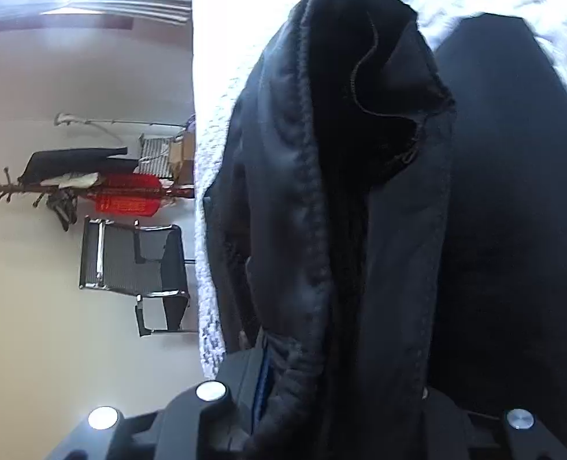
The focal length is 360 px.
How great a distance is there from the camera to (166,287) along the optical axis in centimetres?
198.6

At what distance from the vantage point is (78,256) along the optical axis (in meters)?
2.177

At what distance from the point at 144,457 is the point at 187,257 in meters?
2.352

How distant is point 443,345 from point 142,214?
235.5 centimetres

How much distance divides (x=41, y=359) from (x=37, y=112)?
5.829ft

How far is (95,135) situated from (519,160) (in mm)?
2780

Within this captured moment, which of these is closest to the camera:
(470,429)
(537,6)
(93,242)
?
(470,429)

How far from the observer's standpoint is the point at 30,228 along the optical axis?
6.741 feet

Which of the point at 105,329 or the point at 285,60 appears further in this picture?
the point at 105,329

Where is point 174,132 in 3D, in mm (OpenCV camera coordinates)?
(-865, -765, 2638)

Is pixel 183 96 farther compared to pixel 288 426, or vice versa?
pixel 183 96

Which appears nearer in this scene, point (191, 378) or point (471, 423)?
point (471, 423)

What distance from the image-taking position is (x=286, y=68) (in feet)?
0.253

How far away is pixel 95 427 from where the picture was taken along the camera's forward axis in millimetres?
63

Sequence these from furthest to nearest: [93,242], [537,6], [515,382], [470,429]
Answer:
[93,242] → [537,6] → [515,382] → [470,429]

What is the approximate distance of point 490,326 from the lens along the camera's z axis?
10.6cm

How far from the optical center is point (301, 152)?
7.5cm

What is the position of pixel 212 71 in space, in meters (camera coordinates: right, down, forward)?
(-0.205, -0.446, 0.925)

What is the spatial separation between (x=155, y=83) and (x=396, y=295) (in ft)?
8.790

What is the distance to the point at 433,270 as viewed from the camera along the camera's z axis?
0.073m

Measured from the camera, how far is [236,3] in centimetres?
78.6

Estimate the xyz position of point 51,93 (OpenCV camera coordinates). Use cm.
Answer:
(-170.9, -99.4, 205.6)

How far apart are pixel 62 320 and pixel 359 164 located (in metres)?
2.560
